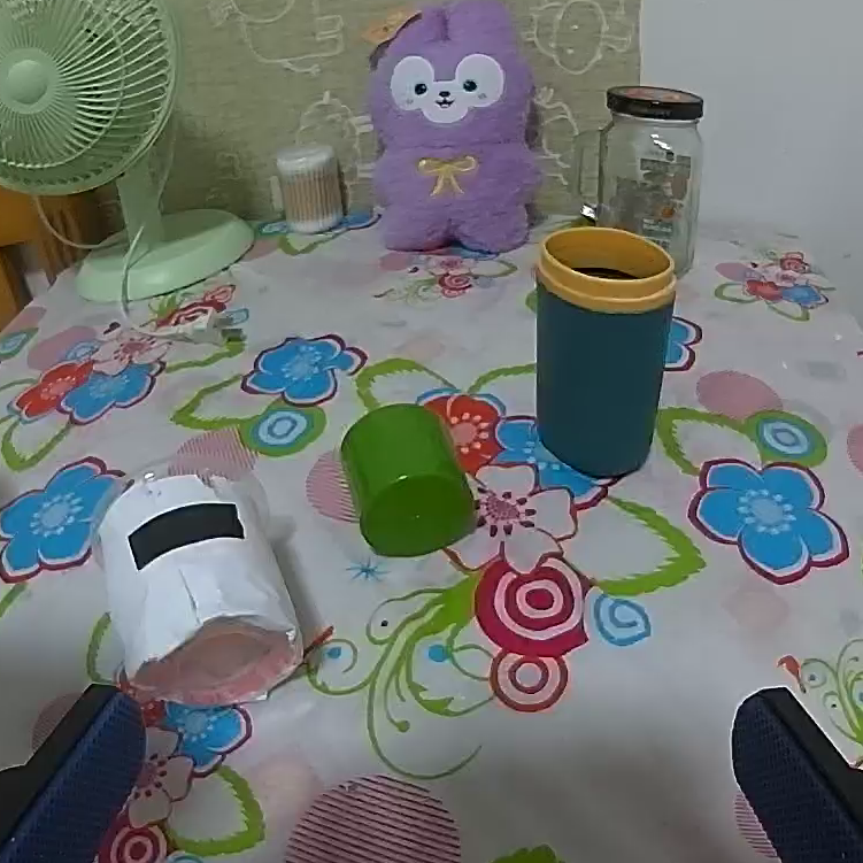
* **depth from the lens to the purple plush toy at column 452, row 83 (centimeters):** 49.9
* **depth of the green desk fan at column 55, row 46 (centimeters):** 37.3
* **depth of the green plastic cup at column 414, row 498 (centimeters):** 29.3
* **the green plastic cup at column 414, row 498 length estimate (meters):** 0.067
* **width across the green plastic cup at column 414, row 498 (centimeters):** 4.6
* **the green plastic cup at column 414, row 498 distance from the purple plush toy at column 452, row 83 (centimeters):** 38.9
